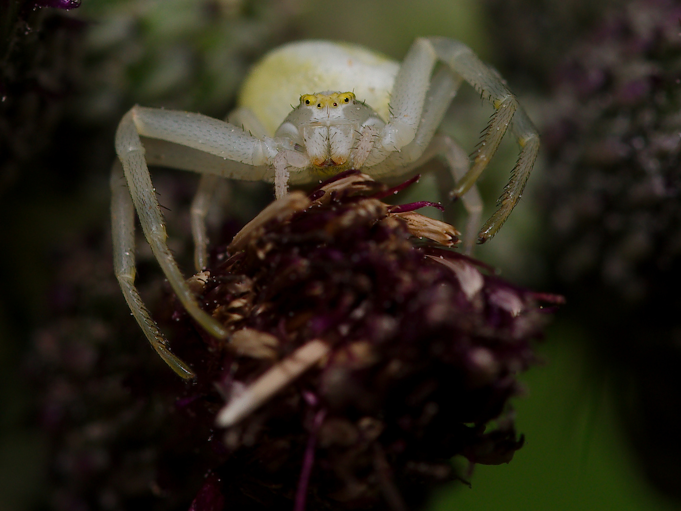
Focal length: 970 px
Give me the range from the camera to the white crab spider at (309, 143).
approximately 3.2 centimeters
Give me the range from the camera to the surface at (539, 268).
approximately 4.5 centimeters
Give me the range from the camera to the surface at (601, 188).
approximately 4.1 centimeters
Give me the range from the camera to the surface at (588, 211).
approximately 4.1 centimeters
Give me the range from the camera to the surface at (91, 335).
approximately 3.8 centimeters
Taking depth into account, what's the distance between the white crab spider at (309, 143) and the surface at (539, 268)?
approximately 1.7 centimeters
